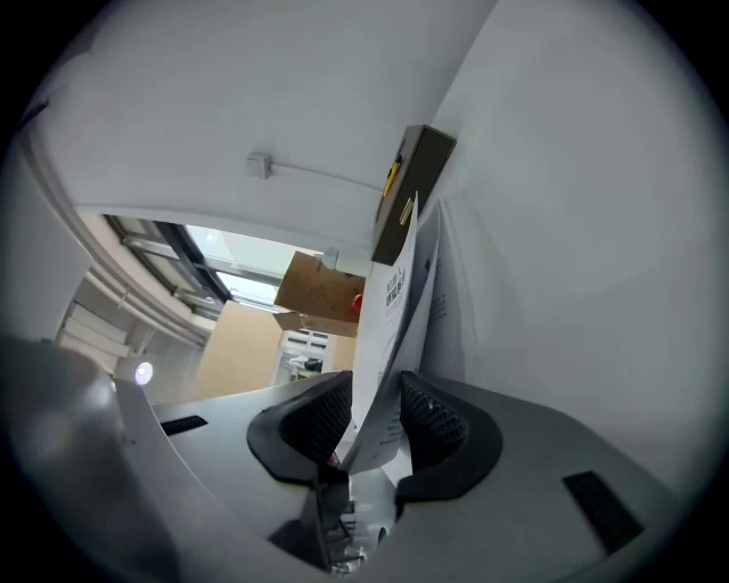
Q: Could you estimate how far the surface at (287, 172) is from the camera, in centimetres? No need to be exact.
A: 49cm
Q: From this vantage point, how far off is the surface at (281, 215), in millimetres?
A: 654mm
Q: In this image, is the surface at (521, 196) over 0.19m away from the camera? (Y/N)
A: N
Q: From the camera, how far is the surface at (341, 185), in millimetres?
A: 534mm
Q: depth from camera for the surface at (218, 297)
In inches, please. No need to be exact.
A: 79in
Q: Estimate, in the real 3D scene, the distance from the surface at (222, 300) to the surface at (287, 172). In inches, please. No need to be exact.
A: 103in
